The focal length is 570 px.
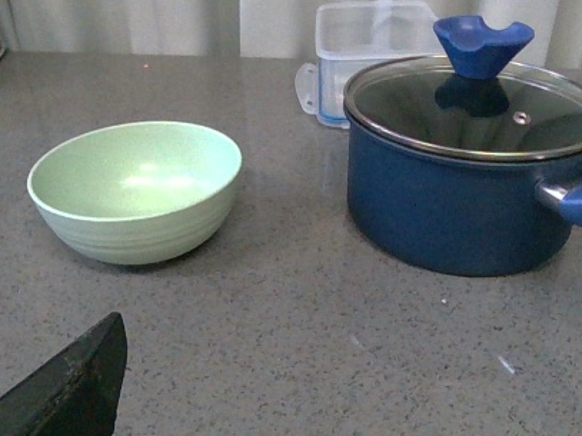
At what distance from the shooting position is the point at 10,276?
1.191ft

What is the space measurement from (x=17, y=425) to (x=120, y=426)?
0.698 feet

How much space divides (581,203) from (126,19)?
63.0cm

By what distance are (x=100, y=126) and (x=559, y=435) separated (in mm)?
471

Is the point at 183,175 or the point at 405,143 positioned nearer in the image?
the point at 405,143

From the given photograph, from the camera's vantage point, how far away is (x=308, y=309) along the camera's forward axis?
1.090 ft

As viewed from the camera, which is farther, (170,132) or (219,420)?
(170,132)

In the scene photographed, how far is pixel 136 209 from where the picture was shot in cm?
41.5

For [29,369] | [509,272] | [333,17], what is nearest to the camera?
[29,369]

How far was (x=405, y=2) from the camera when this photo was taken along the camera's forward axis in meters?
0.682

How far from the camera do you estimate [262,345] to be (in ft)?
1.013

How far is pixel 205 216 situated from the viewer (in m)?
0.342

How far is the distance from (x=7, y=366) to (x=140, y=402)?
0.256 ft

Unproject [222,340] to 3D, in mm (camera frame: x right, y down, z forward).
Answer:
(-37, 67, 312)

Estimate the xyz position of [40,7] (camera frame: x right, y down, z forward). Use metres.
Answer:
(-0.324, -0.272, 0.731)

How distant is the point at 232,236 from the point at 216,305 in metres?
0.069

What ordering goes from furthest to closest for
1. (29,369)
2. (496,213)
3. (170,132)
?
(170,132) > (496,213) > (29,369)

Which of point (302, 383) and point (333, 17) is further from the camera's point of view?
point (333, 17)

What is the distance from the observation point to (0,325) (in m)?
0.326

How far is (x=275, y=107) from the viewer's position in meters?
0.591

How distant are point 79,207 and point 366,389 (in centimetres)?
22.8

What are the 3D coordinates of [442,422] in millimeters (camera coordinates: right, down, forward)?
(71, 95, 266)

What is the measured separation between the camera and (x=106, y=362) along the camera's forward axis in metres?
0.091
